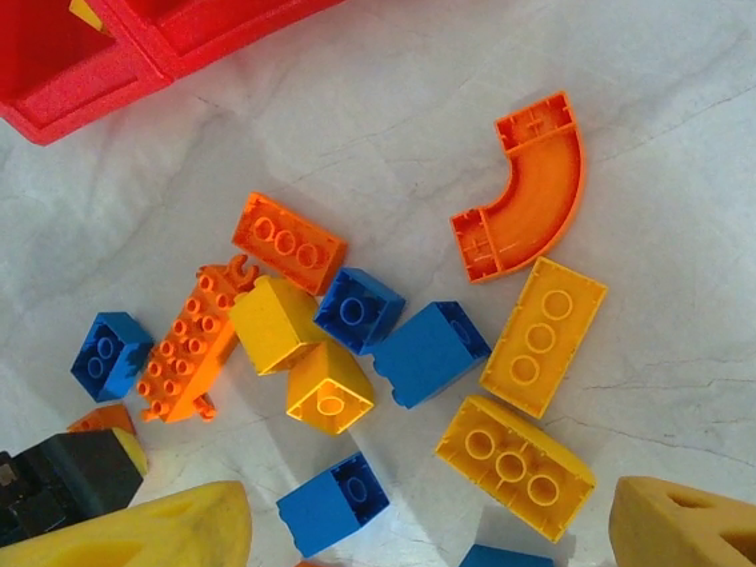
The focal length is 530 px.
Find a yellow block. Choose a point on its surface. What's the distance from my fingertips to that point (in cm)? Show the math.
Where the fingertips would meet: at (428, 509), depth: about 9.3 cm
Yellow block: at (502, 452), depth: about 22.8 cm
Forward = object depth - fingertip depth = 22.8 - 9.3 = 13.5 cm
Right of the fingertips: about 3.4 cm
Down from the fingertips: about 2.6 cm
Straight-line distance = sqrt(forward^2 + right^2 + down^2) = sqrt(13.5^2 + 3.4^2 + 2.6^2) = 14.2 cm
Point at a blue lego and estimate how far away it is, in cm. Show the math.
Position in the image: (342, 499)
Edges: (290, 530), (376, 480)
Size in the image = sqrt((376 - 290)^2 + (530 - 480)^2) = 99 px
True size: about 4.9 cm
Distance from the camera = focal length * true size / size in the image = 530 * 4.9 / 99 = 26.2 cm
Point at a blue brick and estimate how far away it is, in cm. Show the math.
Position in the image: (116, 346)
Edges: (92, 396), (131, 317)
Size in the image = sqrt((131 - 92)^2 + (396 - 317)^2) = 88 px
True size: about 5.5 cm
Distance from the camera = focal length * true size / size in the image = 530 * 5.5 / 88 = 33.1 cm
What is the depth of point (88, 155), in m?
0.355
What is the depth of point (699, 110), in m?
0.212
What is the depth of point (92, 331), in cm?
32.6
